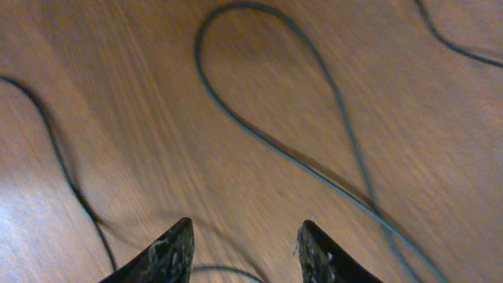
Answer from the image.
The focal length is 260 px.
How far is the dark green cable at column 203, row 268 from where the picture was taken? Around 19.7 centimetres.
